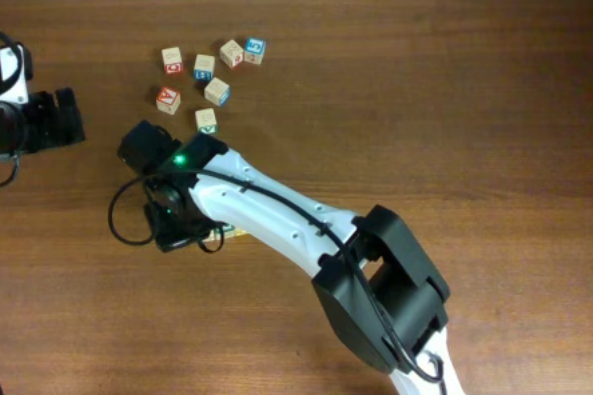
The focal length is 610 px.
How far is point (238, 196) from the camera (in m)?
0.584
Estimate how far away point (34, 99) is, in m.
0.703
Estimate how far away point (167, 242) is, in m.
0.788
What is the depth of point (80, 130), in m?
0.722
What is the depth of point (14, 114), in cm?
65.4
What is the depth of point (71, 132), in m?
0.723
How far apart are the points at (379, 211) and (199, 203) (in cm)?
19.2
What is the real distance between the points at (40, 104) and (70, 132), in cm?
4.7
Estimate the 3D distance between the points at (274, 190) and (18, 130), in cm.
28.6
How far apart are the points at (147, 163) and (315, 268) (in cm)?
27.5
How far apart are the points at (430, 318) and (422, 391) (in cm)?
9.9
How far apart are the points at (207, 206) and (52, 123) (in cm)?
21.9
